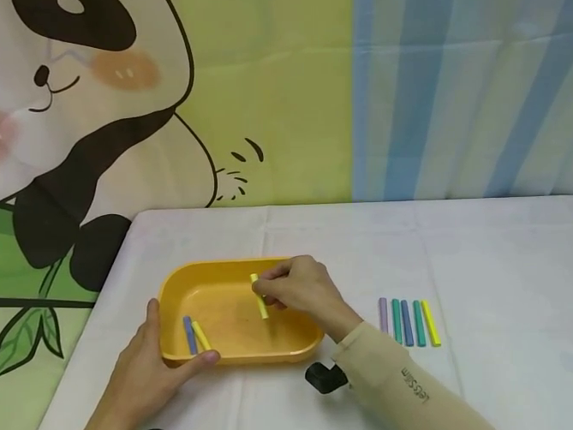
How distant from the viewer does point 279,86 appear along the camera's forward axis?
0.581m

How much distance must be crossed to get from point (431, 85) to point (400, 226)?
295 mm

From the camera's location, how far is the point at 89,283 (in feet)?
2.209

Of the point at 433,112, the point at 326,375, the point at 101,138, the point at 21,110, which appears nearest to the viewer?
the point at 326,375

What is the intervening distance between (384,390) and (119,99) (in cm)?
55.9

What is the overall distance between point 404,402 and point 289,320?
9.80 inches

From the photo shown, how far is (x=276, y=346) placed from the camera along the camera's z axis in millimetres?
600

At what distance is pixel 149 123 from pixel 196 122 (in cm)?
8.1

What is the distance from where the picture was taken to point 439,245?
0.694 metres

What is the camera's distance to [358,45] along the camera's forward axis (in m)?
0.513

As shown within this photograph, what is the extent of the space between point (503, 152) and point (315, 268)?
0.411m

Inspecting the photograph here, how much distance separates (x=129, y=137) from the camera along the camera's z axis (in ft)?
2.195

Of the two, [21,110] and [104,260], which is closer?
[21,110]

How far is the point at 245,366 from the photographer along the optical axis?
572 millimetres

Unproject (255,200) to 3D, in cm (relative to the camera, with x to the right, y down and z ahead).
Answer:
(-6.0, -3.3, 78.9)

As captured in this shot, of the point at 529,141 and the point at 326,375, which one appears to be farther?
the point at 529,141

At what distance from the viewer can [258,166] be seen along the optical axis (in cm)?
71.2

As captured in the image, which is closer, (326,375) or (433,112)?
(326,375)

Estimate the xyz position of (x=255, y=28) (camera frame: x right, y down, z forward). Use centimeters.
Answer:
(-4.0, -26.7, 50.3)

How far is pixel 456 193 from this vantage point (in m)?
0.760

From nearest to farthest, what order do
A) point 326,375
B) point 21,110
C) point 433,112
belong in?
point 326,375 → point 21,110 → point 433,112

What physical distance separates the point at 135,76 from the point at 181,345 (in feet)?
1.446

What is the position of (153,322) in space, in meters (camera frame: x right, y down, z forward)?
(-0.179, 0.160, 0.557)
